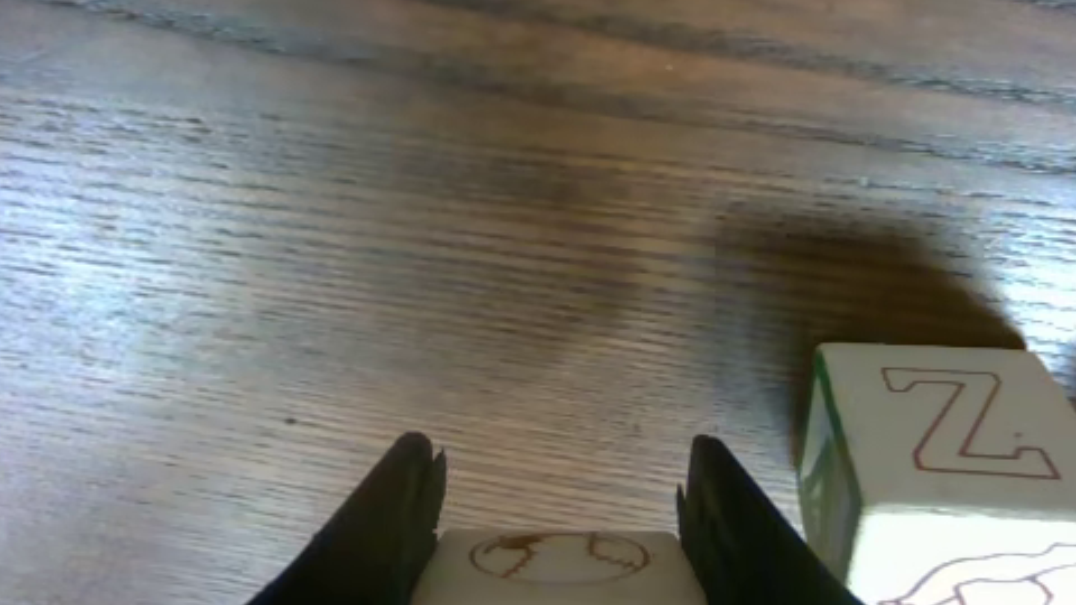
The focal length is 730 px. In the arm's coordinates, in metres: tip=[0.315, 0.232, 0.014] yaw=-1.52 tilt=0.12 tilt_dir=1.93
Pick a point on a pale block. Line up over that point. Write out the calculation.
Pale block: at (554, 568)
Going straight down, the gripper lands at: (557, 475)
Offset right in the picture ≈ 0.001 m
Offset up in the picture ≈ 0.000 m
Picture right, in the arm's axes = (cos(yaw), sin(yaw)) = (cos(-1.52), sin(-1.52)) = (0.051, -0.999)
Picture up, in the arm's axes = (-sin(yaw), cos(yaw)) = (0.999, 0.051)
Move = offset right * picture right + offset up * picture up = 0.001 * (0.051, -0.999) + 0.000 * (0.999, 0.051) = (0.000, -0.001) m
New position = tip + move = (0.315, 0.232) + (0.000, -0.001) = (0.315, 0.231) m
Distance to move = sqrt(0.000^2 + (-0.001)^2) = 0.001 m
Lined up before moving (within 0.02 m)? 0.001 < 0.02, so yes
